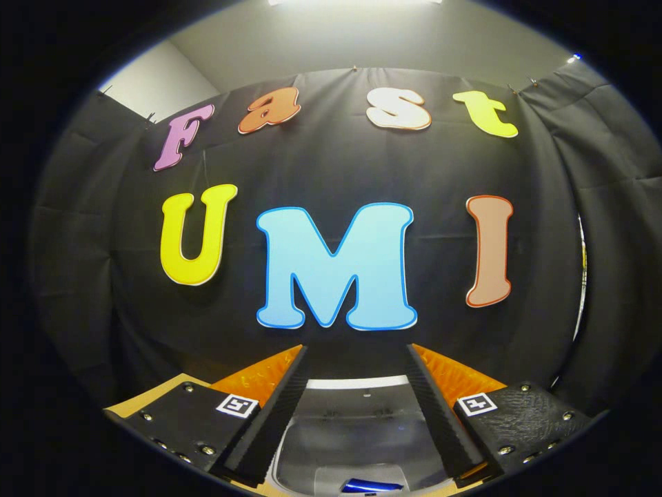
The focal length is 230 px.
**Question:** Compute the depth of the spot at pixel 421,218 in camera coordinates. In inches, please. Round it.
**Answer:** Estimated at 17 inches.

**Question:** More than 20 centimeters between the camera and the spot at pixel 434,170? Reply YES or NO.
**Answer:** YES

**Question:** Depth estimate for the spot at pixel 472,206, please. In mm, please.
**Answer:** I'd say 411 millimeters.

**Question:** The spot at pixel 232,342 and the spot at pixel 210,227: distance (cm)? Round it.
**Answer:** roughly 33 centimeters

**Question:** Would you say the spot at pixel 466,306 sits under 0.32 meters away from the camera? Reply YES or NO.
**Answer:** NO

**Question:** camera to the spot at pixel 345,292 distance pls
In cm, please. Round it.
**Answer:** 42 centimeters, roughly.

